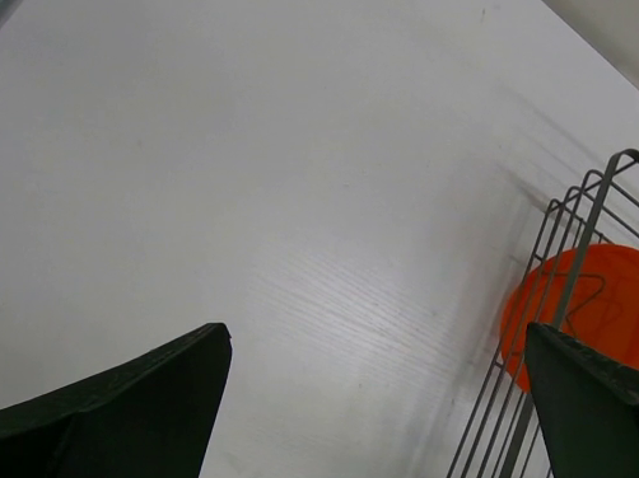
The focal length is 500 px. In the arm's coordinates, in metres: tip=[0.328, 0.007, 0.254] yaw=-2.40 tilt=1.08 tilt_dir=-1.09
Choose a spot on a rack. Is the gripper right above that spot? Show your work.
Rack: at (597, 211)
Going straight down, the gripper lands at: (242, 340)
Offset right in the image ≈ 0.244 m
Offset up in the image ≈ 0.096 m
Image right, in the arm's axes = (cos(yaw), sin(yaw)) = (cos(-2.40), sin(-2.40)) = (-0.737, -0.675)
Image up, in the arm's axes = (-sin(yaw), cos(yaw)) = (0.675, -0.737)
Move = offset right * image right + offset up * image up = 0.244 * (-0.737, -0.675) + 0.096 * (0.675, -0.737) = (-0.115, -0.235) m
New position = tip + move = (0.328, 0.007) + (-0.115, -0.235) = (0.213, -0.228) m
Distance to move = sqrt((-0.115)^2 + (-0.235)^2) = 0.262 m
Lined up (within 0.02 m)? 0.262 >= 0.02, so no
